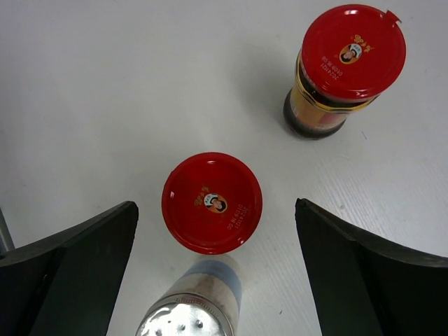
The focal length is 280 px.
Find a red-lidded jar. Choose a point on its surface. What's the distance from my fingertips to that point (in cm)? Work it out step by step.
Where the fingertips would meet: at (215, 205), depth: about 14.9 cm
Red-lidded jar: at (352, 56), depth: about 17.4 cm
Ahead = object depth - fingertip depth = 17.4 - 14.9 = 2.5 cm
Right of the fingertips: about 8.6 cm
Down from the fingertips: about -9.2 cm
Distance = sqrt(ahead^2 + right^2 + down^2) = sqrt(2.5^2 + 8.6^2 + (-9.2)^2) = 12.8 cm
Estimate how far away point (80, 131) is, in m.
0.336
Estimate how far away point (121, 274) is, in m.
0.129
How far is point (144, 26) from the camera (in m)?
0.342
